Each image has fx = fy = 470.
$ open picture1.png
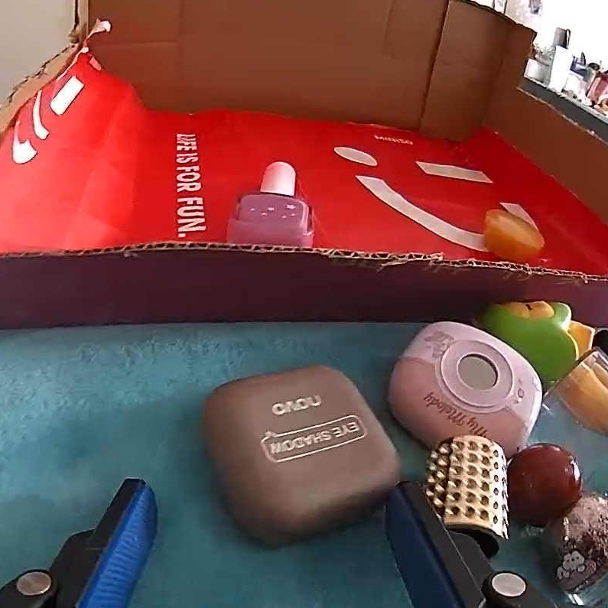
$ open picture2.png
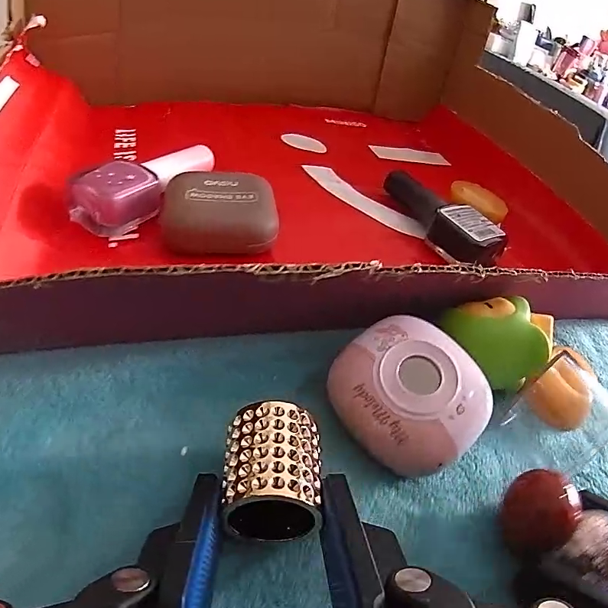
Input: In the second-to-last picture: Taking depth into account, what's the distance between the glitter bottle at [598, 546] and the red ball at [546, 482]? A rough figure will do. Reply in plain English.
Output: Looks like 27 mm.
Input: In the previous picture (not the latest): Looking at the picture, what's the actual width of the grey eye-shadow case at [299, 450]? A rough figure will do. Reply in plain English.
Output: Close to 46 mm.
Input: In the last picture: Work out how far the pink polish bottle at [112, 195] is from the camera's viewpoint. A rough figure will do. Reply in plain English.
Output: Depth: 183 mm.
